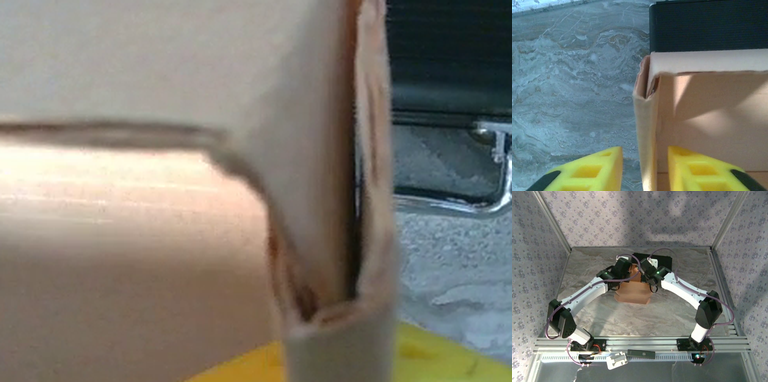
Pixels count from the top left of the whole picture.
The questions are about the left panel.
**Question:** Depth-wise, which is further back, the point at 15,368 or the point at 417,298?
**Answer:** the point at 417,298

**Question:** Depth reading at the point at 490,373? Roughly is fine.
**Answer:** 7 cm

**Question:** Is the point at 500,111 nearer to the point the photo was taken from than the point at 398,166?
**Answer:** yes

